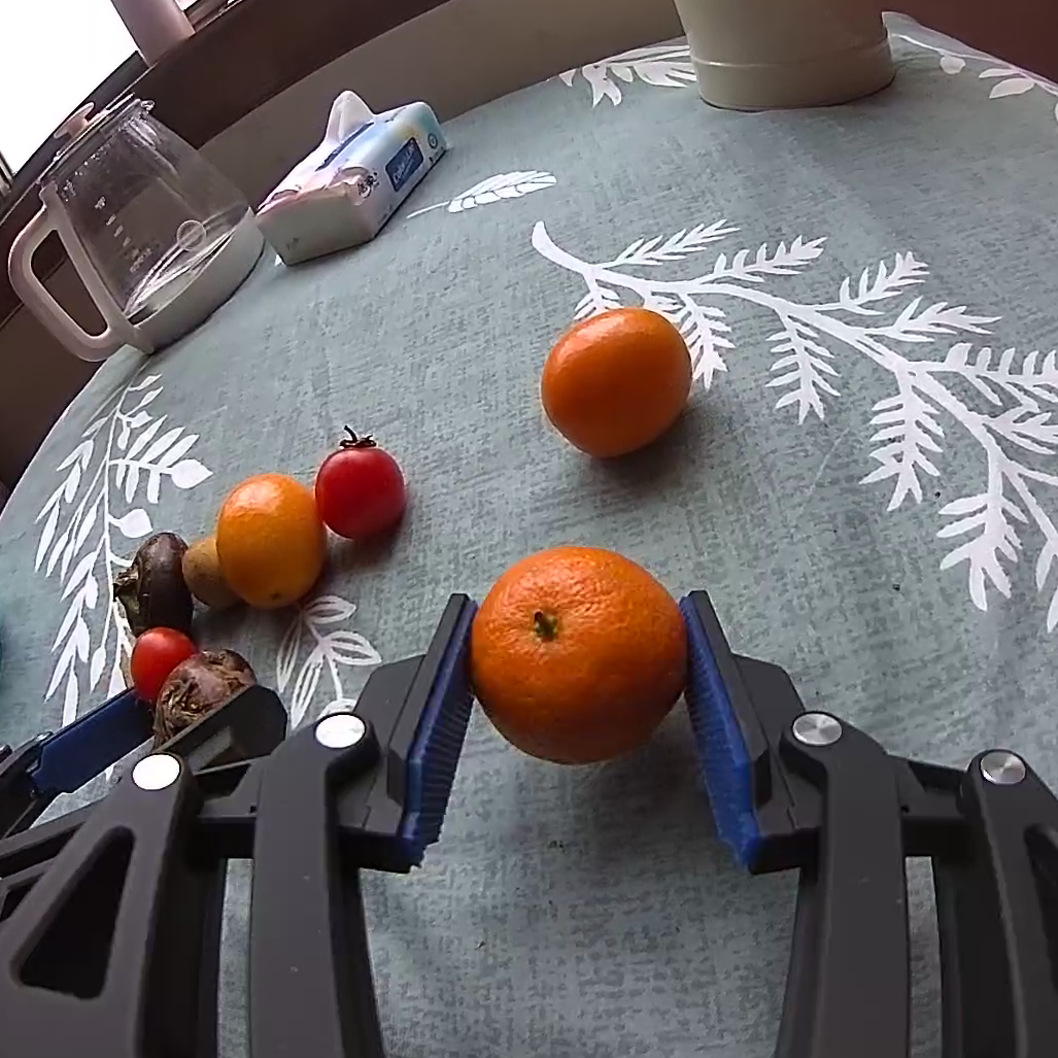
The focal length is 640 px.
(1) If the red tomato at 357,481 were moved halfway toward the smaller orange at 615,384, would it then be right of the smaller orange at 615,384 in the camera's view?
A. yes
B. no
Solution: B
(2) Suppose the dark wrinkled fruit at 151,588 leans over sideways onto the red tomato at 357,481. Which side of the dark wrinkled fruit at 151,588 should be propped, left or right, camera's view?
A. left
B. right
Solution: B
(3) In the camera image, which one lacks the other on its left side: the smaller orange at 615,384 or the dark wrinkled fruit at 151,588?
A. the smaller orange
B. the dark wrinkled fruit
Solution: B
